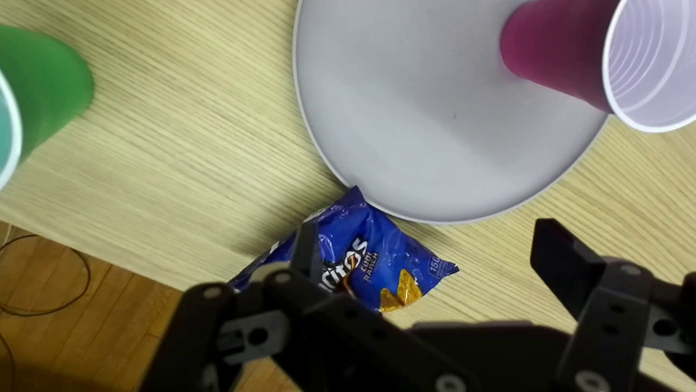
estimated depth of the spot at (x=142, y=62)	27.1 centimetres
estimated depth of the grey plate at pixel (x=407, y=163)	32.9 centimetres
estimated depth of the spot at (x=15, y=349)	111.3 centimetres
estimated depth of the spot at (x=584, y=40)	20.8 centimetres
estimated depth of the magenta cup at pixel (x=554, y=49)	23.6 centimetres
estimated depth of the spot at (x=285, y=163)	31.5 centimetres
